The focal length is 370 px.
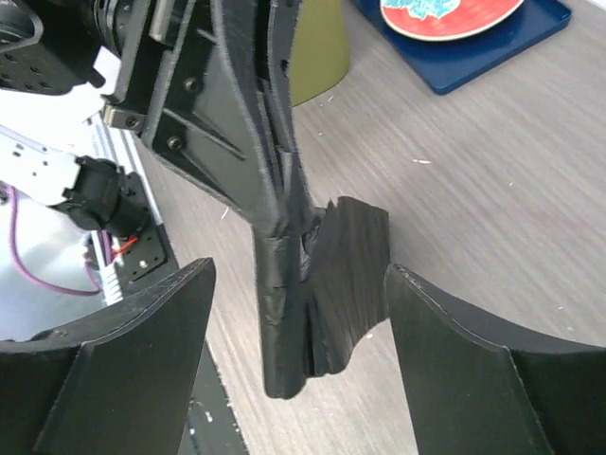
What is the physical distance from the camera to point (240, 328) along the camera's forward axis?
48.7 cm

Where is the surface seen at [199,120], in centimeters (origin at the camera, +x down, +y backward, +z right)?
(-5.1, -17.9, -5.1)

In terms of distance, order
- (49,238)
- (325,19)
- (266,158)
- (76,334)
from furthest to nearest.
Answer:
(49,238) > (325,19) > (266,158) > (76,334)

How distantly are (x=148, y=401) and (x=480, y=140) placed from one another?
50.4 centimetres

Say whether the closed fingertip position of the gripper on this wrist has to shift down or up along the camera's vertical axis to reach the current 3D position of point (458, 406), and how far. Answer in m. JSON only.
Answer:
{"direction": "down", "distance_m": 0.021}

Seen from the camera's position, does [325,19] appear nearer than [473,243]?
No

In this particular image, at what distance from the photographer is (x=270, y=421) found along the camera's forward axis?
43.2cm

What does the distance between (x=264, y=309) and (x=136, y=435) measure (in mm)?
93

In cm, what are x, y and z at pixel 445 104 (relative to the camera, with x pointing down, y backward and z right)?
(-17.3, -52.2, 20.0)

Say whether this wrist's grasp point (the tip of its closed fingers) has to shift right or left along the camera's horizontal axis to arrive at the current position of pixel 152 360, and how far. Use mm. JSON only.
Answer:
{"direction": "left", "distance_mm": 35}

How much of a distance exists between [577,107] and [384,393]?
425mm

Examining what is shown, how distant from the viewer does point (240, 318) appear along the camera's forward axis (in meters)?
0.493

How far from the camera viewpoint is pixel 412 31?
1.853ft

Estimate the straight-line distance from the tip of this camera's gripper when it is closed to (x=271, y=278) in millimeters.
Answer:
25

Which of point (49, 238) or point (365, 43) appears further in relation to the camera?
point (49, 238)

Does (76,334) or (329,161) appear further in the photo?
(329,161)

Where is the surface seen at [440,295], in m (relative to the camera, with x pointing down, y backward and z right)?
(0.019, -0.105, 0.039)

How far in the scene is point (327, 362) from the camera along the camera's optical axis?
0.630 feet

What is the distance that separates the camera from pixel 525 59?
1.678 ft

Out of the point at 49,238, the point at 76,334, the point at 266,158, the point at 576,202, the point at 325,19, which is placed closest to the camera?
the point at 76,334

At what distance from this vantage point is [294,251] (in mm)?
170

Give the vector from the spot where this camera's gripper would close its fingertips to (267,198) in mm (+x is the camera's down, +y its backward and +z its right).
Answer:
(-30, -13, -13)

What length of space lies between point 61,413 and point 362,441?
40.3 centimetres

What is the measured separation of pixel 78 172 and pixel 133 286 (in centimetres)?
18.5

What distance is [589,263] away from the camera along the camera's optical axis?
0.395 metres

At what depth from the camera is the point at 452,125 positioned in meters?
0.506

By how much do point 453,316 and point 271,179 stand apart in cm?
9.7
